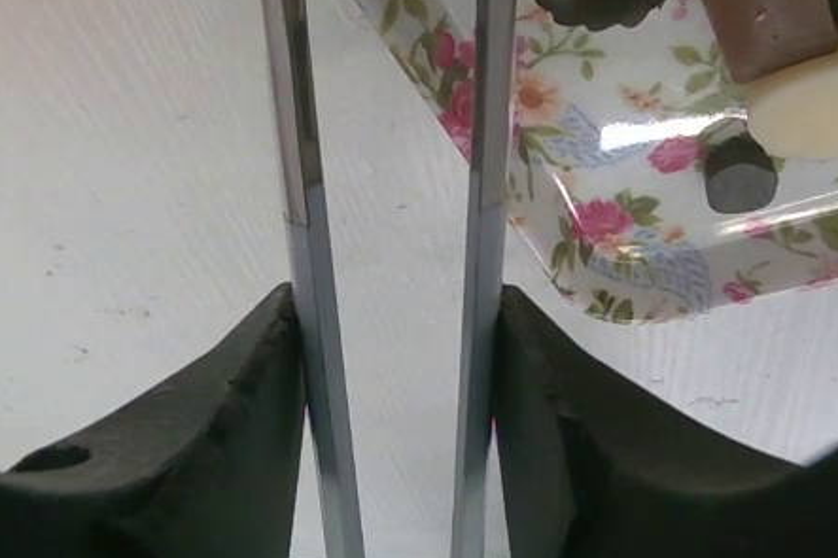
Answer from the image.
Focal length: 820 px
Will moving the gripper forward by 30 mm overshoot the patterned tray at column 664, row 254 at the fingertips? No
Lateral alignment with the patterned tray at column 664, row 254: which direction should the gripper move? right
